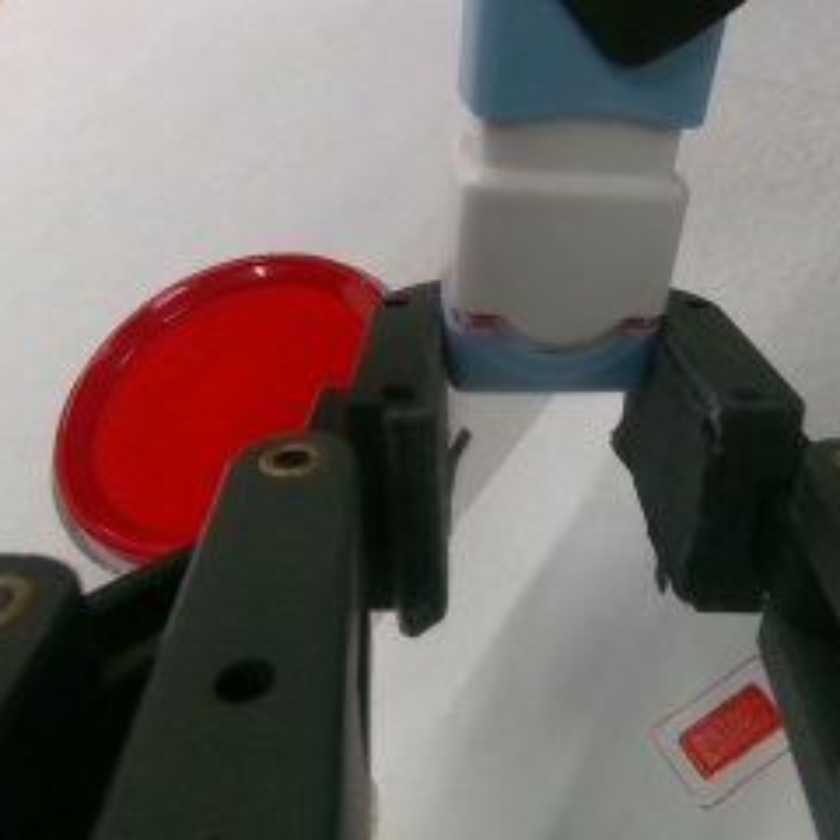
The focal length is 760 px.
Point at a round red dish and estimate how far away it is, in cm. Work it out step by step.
Pixel: (204, 376)
Endpoints: (71, 520), (325, 259)
Span in the image = sqrt((325 - 71)**2 + (520 - 259)**2) = 364 px
Actual span ~ 7.4 cm
Distance from the camera = focal length * actual span / span in the image = 760 * 7.4 / 364 = 15.5 cm
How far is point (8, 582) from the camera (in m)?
0.058
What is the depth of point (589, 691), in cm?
12.1
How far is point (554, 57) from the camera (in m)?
0.082
